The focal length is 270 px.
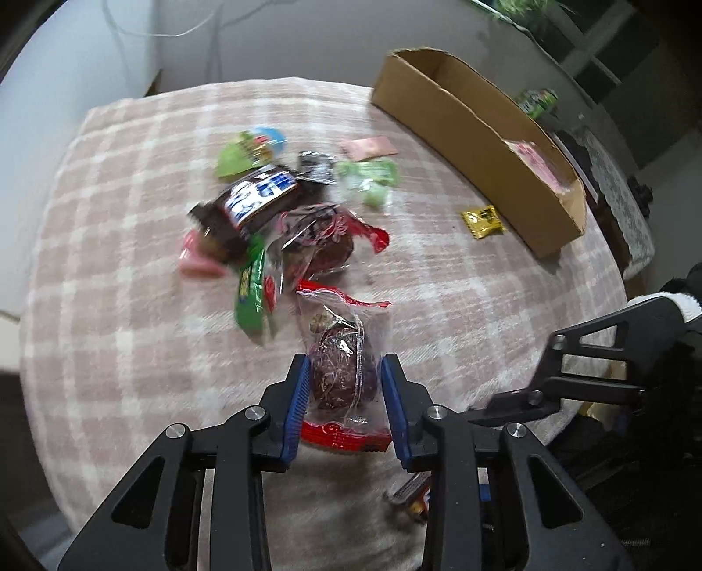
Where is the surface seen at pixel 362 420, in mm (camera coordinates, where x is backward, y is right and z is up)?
(-118, 8, -61)

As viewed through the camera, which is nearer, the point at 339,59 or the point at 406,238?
the point at 406,238

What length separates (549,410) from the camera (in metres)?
0.092

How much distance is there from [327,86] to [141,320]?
0.904ft

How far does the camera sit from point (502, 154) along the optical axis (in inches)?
7.16

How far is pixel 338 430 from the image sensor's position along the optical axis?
11.6cm

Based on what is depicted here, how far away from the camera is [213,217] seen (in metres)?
0.125

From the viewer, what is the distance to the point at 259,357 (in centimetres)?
13.2

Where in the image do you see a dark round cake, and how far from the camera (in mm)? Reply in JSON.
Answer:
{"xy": [342, 369], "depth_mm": 118}

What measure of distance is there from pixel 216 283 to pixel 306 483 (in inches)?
4.70

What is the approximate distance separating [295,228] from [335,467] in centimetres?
12.8

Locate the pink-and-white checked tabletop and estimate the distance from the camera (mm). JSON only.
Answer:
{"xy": [131, 308], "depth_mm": 118}

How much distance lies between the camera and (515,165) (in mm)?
180

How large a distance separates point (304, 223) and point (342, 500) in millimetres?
152

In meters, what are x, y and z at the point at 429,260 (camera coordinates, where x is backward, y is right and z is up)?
(-0.185, 0.060, 0.022)

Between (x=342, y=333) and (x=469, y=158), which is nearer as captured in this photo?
(x=342, y=333)

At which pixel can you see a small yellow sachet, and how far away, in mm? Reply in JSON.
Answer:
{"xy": [481, 222], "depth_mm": 210}

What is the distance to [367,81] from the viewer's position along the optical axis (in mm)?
575

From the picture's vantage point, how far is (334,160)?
18.7 centimetres

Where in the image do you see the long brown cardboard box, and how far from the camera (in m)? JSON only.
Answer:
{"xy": [461, 132], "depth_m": 0.195}

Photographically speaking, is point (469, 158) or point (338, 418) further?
point (469, 158)
